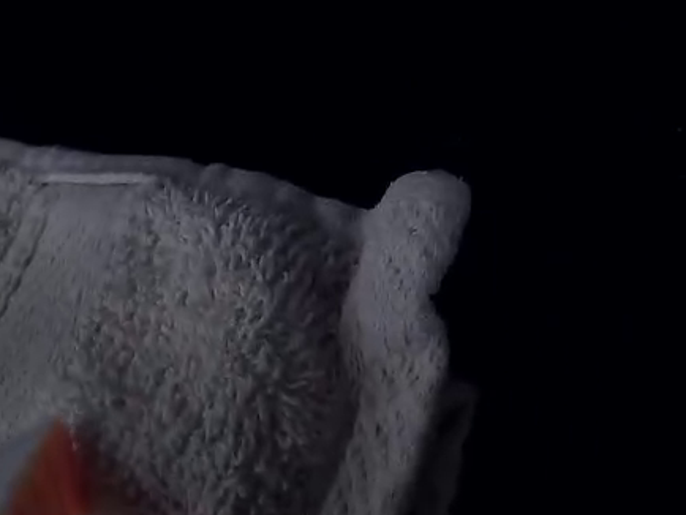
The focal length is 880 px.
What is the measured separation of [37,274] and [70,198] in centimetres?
1.4

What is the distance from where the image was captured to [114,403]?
0.368ft

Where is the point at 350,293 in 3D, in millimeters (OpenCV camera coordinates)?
(1, 4, 108)

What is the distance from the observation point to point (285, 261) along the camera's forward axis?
0.110 m

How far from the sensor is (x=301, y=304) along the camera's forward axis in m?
0.107

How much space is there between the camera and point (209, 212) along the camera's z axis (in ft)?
0.388

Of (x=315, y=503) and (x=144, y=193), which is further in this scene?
(x=144, y=193)

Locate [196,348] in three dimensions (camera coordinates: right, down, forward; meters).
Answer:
(-0.019, 0.011, 0.110)

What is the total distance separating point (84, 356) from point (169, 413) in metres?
0.020

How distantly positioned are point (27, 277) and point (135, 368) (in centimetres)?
3.3

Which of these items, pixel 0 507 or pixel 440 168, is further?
pixel 440 168

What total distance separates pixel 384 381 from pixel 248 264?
0.024 m

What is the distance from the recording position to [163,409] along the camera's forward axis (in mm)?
108

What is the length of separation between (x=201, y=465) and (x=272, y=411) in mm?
11

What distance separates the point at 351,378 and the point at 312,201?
28 mm

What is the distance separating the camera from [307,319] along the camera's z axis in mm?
106

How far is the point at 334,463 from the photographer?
0.101m

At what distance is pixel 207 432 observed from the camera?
0.103 m

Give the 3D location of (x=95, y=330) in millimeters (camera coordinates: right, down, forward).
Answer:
(-36, 10, 120)

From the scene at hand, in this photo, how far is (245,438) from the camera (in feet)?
0.332
